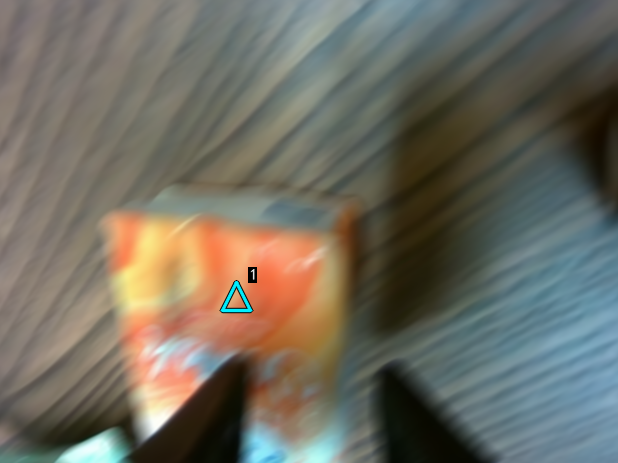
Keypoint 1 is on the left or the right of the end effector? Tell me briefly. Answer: Left, as far as I can tell.
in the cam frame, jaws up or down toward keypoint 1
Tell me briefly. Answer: Needs to go up.
